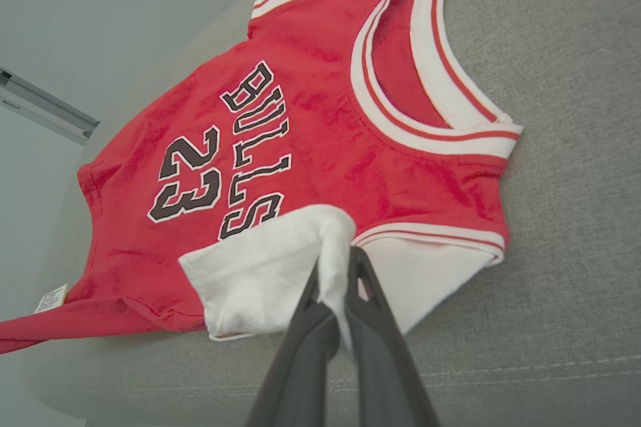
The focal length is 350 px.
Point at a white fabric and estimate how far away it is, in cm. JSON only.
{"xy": [248, 273], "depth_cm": 15.9}
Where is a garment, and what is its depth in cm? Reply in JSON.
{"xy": [334, 116], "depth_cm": 24.2}
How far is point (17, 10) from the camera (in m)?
0.76
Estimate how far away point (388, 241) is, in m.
0.17
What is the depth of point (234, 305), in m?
0.16
